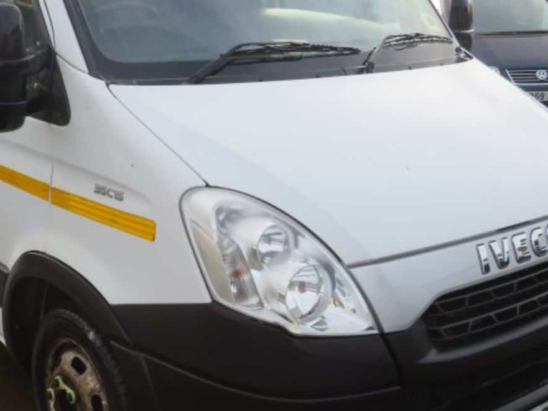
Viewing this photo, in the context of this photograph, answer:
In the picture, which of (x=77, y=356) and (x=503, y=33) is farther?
(x=503, y=33)

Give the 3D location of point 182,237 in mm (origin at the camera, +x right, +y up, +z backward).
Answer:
(-260, -90, -2523)

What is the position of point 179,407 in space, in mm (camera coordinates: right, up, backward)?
(-280, -595, -2628)

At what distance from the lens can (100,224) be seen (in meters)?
2.82

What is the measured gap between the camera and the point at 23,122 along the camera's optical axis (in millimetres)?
3069

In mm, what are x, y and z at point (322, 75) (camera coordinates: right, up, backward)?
(169, 462, -3208)

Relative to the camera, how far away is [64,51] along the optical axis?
9.55 ft

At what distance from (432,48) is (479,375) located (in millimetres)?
1512

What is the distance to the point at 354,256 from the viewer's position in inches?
98.1

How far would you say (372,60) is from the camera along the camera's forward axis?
3.43m

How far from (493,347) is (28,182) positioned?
167 cm

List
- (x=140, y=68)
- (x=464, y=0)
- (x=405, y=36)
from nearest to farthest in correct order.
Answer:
(x=140, y=68)
(x=405, y=36)
(x=464, y=0)

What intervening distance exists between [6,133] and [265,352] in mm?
1449

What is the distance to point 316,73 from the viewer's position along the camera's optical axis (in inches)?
126

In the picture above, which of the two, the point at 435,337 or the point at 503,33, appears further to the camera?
the point at 503,33

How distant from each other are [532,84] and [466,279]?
27.7 ft

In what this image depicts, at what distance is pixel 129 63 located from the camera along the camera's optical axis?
291 centimetres

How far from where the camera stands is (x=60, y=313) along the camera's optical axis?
10.0ft

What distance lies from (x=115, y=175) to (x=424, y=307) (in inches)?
39.2

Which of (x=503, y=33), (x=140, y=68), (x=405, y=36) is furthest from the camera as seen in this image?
(x=503, y=33)

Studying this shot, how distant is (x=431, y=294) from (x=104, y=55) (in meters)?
1.29

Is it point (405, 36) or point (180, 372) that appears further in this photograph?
point (405, 36)

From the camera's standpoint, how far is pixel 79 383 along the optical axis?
3090mm
